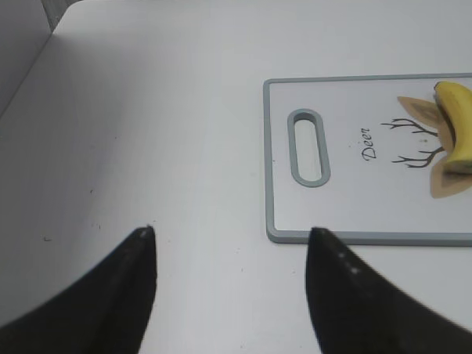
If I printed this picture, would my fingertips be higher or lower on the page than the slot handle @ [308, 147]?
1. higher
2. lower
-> 2. lower
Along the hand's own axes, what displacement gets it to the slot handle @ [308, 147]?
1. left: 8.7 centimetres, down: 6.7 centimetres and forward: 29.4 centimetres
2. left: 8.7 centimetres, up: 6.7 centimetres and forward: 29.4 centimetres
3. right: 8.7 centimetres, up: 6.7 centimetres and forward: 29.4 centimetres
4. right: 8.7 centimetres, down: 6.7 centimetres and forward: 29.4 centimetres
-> 4. right: 8.7 centimetres, down: 6.7 centimetres and forward: 29.4 centimetres
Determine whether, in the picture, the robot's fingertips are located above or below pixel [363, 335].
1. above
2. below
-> 1. above
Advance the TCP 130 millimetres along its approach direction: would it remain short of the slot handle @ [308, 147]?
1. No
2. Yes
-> 2. Yes
